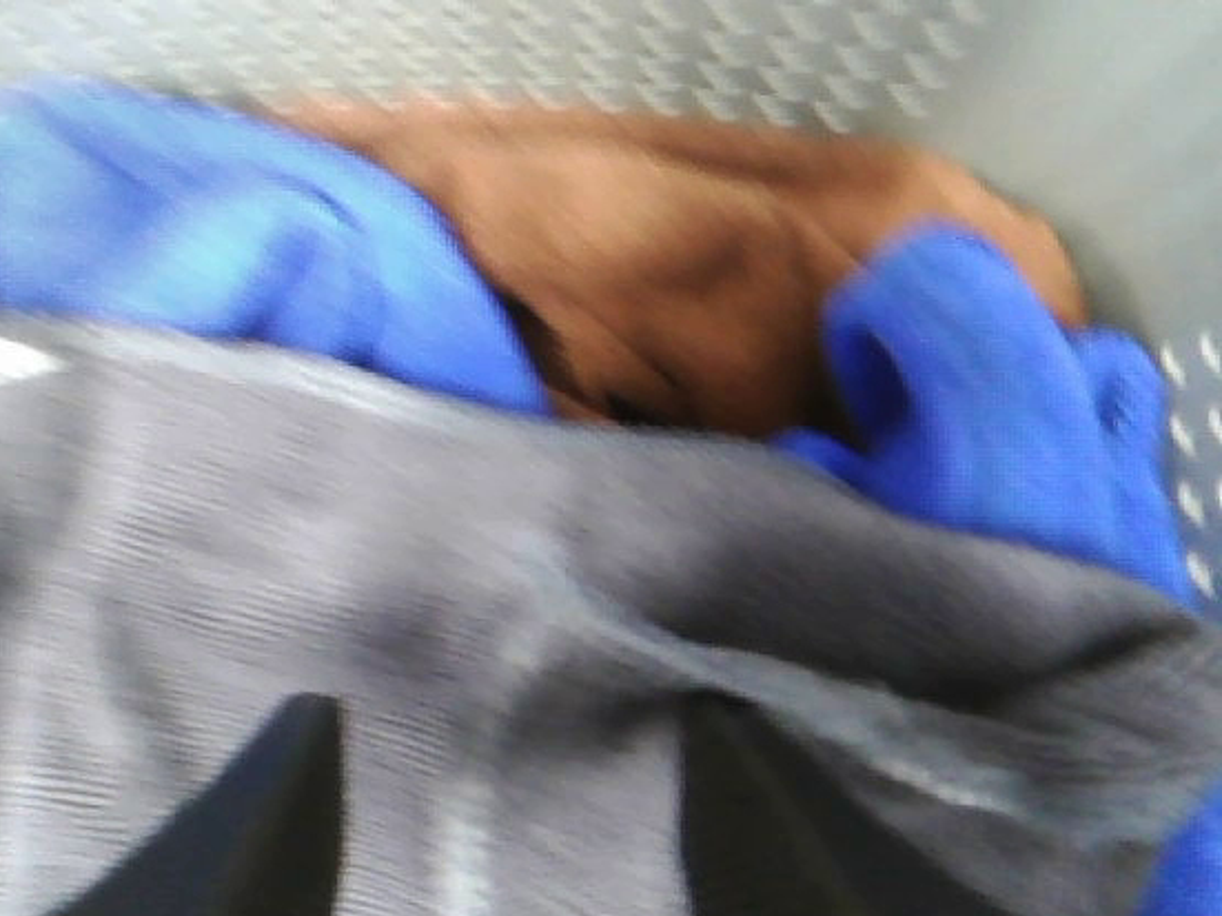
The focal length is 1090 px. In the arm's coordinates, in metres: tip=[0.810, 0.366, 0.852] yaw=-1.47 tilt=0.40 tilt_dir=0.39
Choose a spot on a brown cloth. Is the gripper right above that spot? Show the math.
Brown cloth: at (662, 256)
Spot straight below the gripper: (529, 719)
Offset right in the picture ≈ 0.018 m
Offset up in the picture ≈ 0.074 m
Picture right, in the arm's axes = (cos(yaw), sin(yaw)) = (cos(-1.47), sin(-1.47)) = (0.101, -0.995)
Picture up, in the arm's axes = (-sin(yaw), cos(yaw)) = (0.995, 0.101)
Move = offset right × picture right + offset up × picture up = 0.018 × (0.101, -0.995) + 0.074 × (0.995, 0.101) = (0.075, -0.010) m
Goal = tip + move = (0.810, 0.366) + (0.075, -0.010) = (0.885, 0.356) m
Length of the move = √(0.075² + (-0.010)²) = 0.076 m
Lined up (within 0.02 m)? 0.076 ≥ 0.02, so no
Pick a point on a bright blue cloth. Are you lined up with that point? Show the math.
Bright blue cloth: at (1007, 426)
Spot straight below the gripper: (529, 719)
Offset right in the picture ≈ 0.066 m
Offset up in the picture ≈ 0.042 m
Picture right, in the arm's axes = (cos(yaw), sin(yaw)) = (cos(-1.47), sin(-1.47)) = (0.101, -0.995)
Picture up, in the arm's axes = (-sin(yaw), cos(yaw)) = (0.995, 0.101)
Move = offset right × picture right + offset up × picture up = 0.066 × (0.101, -0.995) + 0.042 × (0.995, 0.101) = (0.048, -0.061) m
Goal = tip + move = (0.810, 0.366) + (0.048, -0.061) = (0.858, 0.305) m
Length of the move = √(0.048² + (-0.061)²) = 0.078 m
Lined up (within 0.02 m)? 0.078 ≥ 0.02, so no
